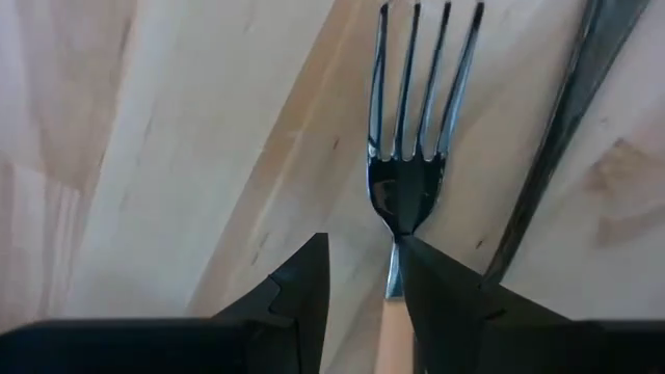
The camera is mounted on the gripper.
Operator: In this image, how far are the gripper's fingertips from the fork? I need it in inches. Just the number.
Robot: 1.1
